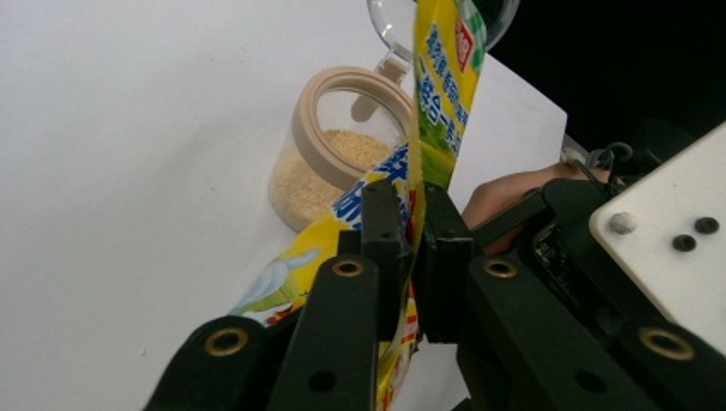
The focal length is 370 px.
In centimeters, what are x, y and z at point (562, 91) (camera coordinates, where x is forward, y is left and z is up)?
(121.5, -65.5, 37.6)

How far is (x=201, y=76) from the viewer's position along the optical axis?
0.942 feet

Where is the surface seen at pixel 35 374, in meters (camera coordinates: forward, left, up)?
(0.180, 0.160, -0.082)

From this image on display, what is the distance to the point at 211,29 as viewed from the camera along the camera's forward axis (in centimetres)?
30.9

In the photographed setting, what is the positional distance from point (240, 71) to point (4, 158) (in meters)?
0.162

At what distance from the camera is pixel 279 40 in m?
0.334

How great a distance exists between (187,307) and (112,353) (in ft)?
0.136

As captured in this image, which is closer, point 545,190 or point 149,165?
point 545,190

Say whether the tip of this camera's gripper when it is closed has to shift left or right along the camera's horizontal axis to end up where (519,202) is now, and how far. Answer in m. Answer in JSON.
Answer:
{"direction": "right", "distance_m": 0.054}

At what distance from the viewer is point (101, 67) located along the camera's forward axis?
0.847 feet

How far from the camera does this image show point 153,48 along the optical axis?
0.919 ft

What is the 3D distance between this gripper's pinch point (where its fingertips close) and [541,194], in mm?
72

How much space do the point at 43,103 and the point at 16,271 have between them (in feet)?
0.357

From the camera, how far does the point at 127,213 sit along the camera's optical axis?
0.742ft

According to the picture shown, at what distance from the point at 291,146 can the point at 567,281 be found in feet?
0.529

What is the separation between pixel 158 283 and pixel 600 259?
0.727 ft

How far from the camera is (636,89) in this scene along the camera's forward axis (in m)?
1.035

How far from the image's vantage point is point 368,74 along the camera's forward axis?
226mm

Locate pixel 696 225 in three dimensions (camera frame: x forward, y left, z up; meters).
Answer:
(0.090, -0.081, -0.005)

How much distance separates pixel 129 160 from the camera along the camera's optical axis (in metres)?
0.240

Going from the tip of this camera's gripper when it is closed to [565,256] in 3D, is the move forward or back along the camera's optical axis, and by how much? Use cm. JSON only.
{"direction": "forward", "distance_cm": 2.9}

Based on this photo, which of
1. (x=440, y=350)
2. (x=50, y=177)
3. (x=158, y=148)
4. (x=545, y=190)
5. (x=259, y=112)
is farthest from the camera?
(x=259, y=112)

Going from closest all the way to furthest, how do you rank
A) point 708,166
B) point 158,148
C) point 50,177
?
point 708,166
point 50,177
point 158,148

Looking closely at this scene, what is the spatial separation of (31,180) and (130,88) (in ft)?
0.288

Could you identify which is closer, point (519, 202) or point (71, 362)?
point (519, 202)

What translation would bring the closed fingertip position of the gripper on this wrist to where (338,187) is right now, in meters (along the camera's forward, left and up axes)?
(0.089, 0.023, 0.012)

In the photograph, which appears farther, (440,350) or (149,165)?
(440,350)
